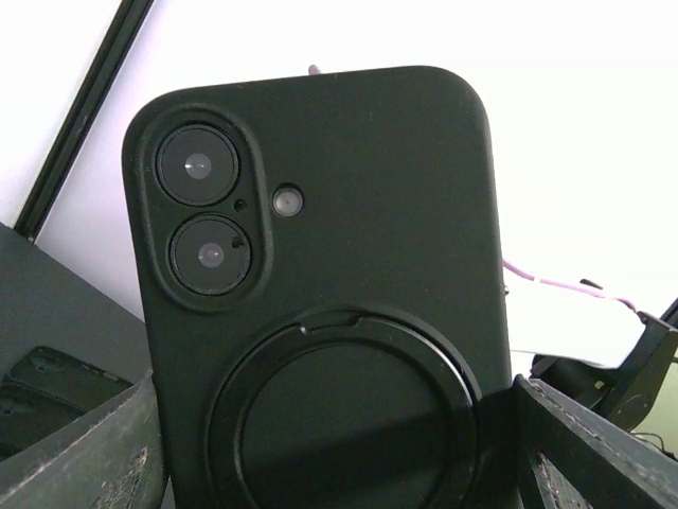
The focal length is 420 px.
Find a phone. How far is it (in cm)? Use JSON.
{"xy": [314, 212], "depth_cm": 9.0}
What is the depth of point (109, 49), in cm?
69.8
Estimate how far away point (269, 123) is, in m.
0.09
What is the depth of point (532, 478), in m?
0.09
